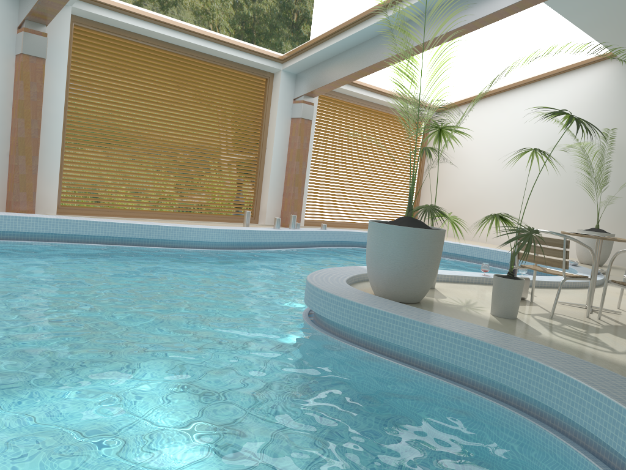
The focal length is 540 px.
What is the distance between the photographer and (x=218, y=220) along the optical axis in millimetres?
10332

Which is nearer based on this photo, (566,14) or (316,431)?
(316,431)

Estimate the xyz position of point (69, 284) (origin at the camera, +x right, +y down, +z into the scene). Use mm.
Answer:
(-2226, 450, 4953)

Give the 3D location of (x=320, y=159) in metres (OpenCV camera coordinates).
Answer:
(0.17, -1.71, 12.26)

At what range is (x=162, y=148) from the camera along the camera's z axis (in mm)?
9597

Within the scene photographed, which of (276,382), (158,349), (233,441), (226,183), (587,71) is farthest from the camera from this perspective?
(587,71)

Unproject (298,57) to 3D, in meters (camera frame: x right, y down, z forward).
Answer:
(-0.28, -3.34, 10.22)

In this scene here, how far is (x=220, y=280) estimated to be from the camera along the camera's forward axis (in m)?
5.96

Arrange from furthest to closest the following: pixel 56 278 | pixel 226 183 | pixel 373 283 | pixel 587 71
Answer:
pixel 587 71 → pixel 226 183 → pixel 56 278 → pixel 373 283

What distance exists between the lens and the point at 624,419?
2367 millimetres

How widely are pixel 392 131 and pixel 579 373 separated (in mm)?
11516

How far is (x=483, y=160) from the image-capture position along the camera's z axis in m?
13.3

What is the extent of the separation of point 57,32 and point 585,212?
10.4 m

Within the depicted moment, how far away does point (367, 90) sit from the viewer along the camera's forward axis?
12.3 meters

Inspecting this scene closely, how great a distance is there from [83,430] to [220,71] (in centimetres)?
888

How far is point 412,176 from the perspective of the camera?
459 centimetres

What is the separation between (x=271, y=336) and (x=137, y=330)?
95 centimetres

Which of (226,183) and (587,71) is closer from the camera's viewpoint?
(226,183)

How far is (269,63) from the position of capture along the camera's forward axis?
33.9 feet

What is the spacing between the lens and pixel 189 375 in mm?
3065

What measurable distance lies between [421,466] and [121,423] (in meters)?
1.33

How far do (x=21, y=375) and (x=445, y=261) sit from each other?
8.69 m

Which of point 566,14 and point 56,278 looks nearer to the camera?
point 56,278
